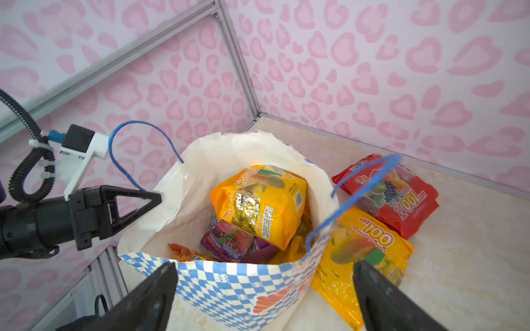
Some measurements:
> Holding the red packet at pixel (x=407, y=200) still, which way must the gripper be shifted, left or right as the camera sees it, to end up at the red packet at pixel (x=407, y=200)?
Right
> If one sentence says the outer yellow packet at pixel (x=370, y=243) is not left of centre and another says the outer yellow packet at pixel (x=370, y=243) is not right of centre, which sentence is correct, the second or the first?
The first
